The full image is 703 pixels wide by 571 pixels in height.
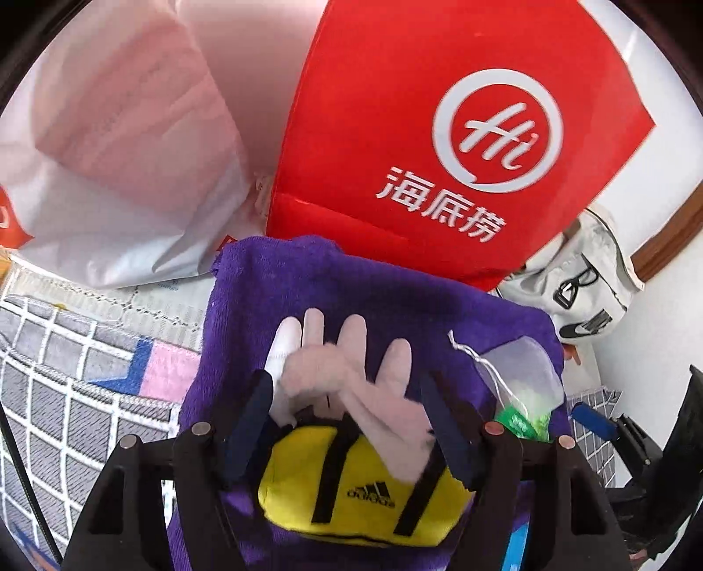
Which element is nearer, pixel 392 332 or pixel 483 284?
pixel 392 332

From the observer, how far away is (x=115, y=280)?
0.121 m

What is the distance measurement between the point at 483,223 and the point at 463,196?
0.032 metres

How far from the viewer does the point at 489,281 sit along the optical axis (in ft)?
0.774

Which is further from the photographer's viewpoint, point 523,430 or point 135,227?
point 523,430

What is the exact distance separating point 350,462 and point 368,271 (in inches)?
4.84

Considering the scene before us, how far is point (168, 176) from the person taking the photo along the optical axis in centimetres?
9.9

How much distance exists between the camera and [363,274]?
0.609 feet

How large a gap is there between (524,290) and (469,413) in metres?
0.254

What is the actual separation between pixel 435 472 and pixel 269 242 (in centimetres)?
16.2

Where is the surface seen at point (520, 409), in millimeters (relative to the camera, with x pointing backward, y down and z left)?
(-184, 89, -149)

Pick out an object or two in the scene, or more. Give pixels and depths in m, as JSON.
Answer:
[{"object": "purple towel", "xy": [343, 281], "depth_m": 0.183}]

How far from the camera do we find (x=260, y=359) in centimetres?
15.5

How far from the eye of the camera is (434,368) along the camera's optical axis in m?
0.207

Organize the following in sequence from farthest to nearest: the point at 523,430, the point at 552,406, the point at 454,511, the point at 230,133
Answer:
the point at 552,406, the point at 523,430, the point at 230,133, the point at 454,511

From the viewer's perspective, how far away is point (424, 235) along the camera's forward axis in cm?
19.0

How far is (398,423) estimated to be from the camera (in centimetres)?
11.4

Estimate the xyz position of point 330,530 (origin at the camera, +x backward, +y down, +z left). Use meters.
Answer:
(-0.108, 0.122, 0.009)
